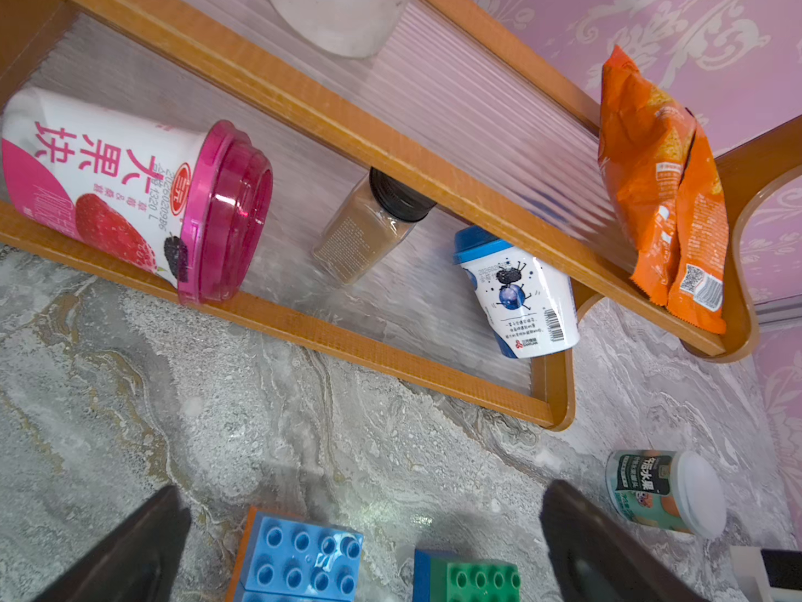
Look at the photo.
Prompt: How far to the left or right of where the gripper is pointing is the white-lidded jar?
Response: Measured sideways from the fingers, the position of the white-lidded jar is 27.4 cm to the right.

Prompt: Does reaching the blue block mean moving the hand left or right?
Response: Aligning the TCP with the blue block requires a shift to the left.

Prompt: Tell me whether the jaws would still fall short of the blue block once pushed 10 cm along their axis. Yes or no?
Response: no

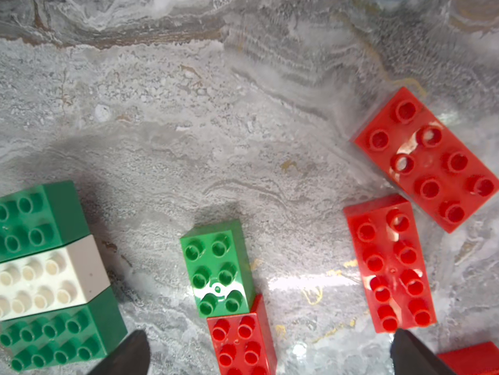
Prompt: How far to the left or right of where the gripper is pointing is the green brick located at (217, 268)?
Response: Measured sideways from the fingers, the position of the green brick located at (217, 268) is 3.0 cm to the left.

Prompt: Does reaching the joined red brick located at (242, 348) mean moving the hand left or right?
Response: Aligning the TCP with the joined red brick located at (242, 348) requires a shift to the left.

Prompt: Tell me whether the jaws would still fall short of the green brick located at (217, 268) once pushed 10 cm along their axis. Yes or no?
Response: no

